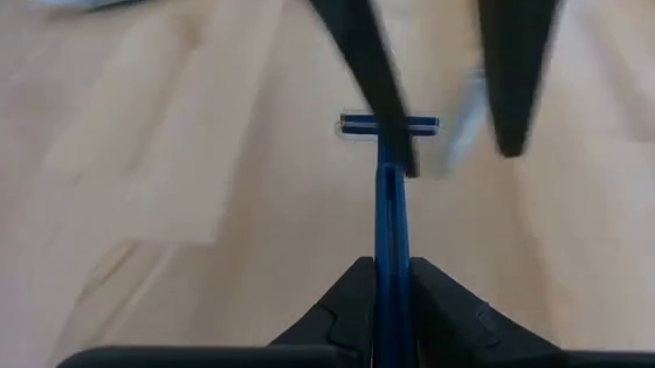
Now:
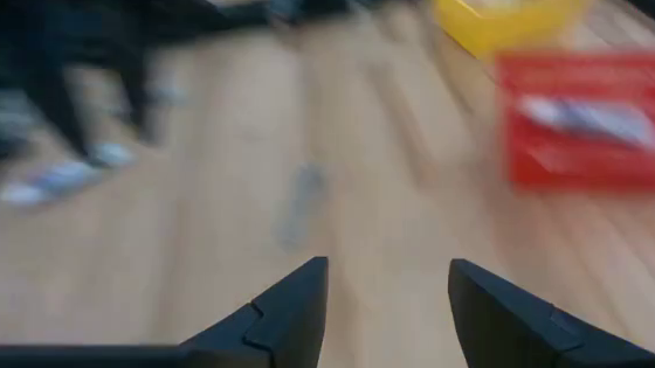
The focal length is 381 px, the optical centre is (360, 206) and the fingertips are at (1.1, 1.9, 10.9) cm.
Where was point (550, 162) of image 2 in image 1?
out of view
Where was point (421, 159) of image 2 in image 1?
[639, 101]
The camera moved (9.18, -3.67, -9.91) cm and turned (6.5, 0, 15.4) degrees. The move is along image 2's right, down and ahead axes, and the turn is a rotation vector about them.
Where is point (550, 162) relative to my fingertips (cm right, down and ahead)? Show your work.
In image 1: out of view, so can't triangulate
Depth ≈ 25.9 cm
Right of the camera = (x - centre x) * depth / focal length = (550 - 360) * 25.9 / 381 = 12.9 cm
Down from the camera = (y - centre y) * depth / focal length = (162 - 206) * 25.9 / 381 = -3.0 cm
Offset = (right, down, depth) - fingertips = (12.9, -3.0, 25.9) - (1.1, 1.9, 10.9) = (11.8, -4.9, 15.0) cm
Would closing now pinch that exact spot? no
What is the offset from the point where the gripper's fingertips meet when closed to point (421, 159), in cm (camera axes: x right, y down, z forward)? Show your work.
In image 1: (639, 101)
Lens distortion: small
With the camera's turn undone = (639, 101) rotated by (-6.5, 0, -15.4) degrees = (598, 79)
Disparity in x = 598 - 421 = 177 px
Pixels from centre = 598 - 360 = 238 px
Depth = (focal length * move right - pixels from centre * move ahead) / disparity = (381 * 9.18 - 238 * (-9.91)) / 177 = (3497.58 - (-2358.58)) / 177 = 5856.16 / 177 = 33.1 cm
Right of the camera = (x - centre x) * depth / focal length = (421 - 360) * 33.1 / 381 = 5.3 cm
Down from the camera = (y - centre y) * depth / focal length = (159 - 206) * 33.1 / 381 = -4.1 cm
Offset = (right, down, depth) - fingertips = (5.3, -4.1, 33.1) - (1.1, 1.9, 10.9) = (4.2, -6.0, 22.2) cm
Would closing now pinch that exact spot? no
